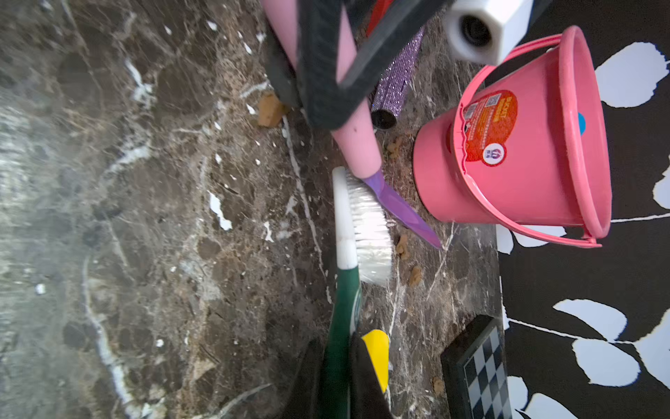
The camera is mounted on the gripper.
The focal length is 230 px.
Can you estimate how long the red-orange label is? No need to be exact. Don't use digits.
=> eight centimetres
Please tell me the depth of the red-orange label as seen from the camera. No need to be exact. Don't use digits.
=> twenty-six centimetres
